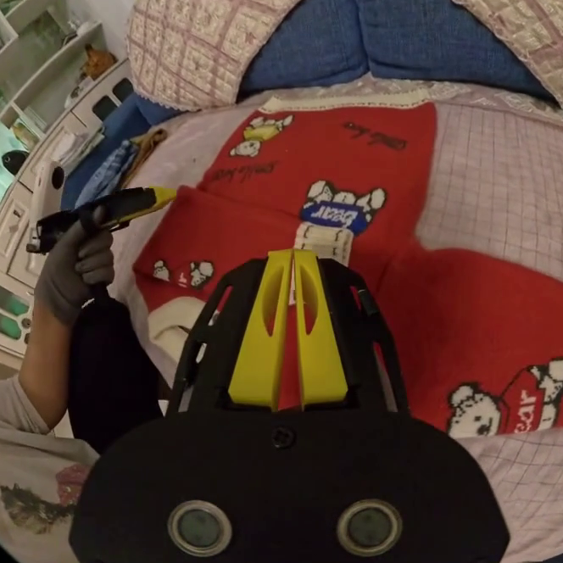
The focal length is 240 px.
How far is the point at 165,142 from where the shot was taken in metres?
0.735

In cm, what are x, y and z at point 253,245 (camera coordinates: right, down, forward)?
(-3.9, -5.0, 32.9)

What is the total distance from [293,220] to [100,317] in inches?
16.32

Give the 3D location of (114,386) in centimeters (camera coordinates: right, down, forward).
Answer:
(-31.9, 20.5, 37.0)

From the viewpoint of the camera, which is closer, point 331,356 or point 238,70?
point 331,356

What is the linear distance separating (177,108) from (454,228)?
3.384ft

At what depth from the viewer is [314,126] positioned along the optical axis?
0.376 meters

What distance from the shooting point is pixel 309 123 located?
387 mm

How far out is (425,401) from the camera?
0.166m

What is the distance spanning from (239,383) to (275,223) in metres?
0.283

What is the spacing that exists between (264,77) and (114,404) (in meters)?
0.845

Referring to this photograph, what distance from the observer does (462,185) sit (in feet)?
0.757

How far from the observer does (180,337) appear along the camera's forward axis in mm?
328

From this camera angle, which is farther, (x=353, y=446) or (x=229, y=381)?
(x=229, y=381)

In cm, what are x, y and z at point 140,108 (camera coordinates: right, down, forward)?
(-77.6, -87.4, 91.9)

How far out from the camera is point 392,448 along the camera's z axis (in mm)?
44

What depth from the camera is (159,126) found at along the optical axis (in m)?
0.945

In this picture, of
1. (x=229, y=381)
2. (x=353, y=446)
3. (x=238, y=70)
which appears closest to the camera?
(x=353, y=446)

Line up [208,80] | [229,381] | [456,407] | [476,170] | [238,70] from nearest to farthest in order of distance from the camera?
[229,381] < [456,407] < [476,170] < [238,70] < [208,80]

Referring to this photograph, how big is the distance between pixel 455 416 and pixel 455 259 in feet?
0.478

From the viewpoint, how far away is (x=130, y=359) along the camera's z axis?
40.8 centimetres

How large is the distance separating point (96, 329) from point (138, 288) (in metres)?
0.120

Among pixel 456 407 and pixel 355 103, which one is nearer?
pixel 456 407
